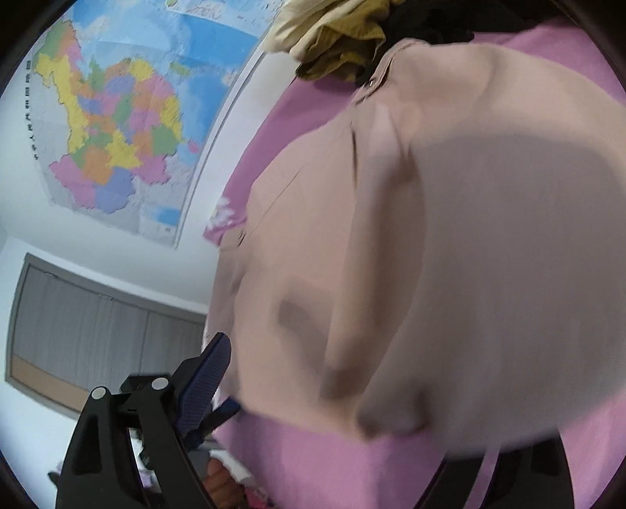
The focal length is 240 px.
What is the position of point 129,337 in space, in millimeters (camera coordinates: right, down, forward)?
(-1072, 425, 1051)

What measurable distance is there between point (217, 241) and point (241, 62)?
0.532 meters

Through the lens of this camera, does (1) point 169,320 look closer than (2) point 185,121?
No

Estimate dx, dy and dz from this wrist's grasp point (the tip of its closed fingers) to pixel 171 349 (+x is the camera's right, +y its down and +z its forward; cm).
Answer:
(-83.7, 46.4, 105.3)

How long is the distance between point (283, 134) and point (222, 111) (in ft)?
0.455

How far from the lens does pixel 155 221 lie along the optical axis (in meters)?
0.649

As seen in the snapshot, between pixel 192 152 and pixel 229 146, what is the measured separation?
9.5 centimetres

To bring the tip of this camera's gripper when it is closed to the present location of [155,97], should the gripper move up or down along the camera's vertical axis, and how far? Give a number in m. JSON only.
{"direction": "up", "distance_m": 0.359}

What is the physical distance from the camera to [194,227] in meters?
0.696

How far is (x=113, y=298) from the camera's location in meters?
1.063

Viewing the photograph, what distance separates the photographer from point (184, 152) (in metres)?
0.453

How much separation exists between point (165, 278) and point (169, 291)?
180 millimetres

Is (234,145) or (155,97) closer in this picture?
(155,97)

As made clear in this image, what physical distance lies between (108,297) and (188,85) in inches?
52.78

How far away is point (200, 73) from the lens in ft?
0.993

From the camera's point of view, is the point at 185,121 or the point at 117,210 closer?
the point at 185,121

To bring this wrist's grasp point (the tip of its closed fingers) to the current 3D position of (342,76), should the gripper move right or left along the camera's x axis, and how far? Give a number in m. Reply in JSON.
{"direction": "right", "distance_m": 0.038}

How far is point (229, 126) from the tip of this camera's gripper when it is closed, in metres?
0.465

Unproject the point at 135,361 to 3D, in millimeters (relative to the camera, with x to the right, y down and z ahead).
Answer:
(-1019, 556, 1020)

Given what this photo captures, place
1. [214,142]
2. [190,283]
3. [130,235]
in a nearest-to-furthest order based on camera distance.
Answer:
[214,142] < [130,235] < [190,283]

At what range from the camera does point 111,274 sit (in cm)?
95.5

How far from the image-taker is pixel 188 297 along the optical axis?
3.995 ft

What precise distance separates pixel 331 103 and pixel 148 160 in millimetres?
440

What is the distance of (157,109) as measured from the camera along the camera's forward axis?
1.090ft

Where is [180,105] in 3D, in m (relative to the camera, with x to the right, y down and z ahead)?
(-0.268, -0.319, 0.353)

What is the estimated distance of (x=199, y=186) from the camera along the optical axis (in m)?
0.553

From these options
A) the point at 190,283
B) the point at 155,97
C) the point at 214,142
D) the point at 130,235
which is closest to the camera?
the point at 155,97
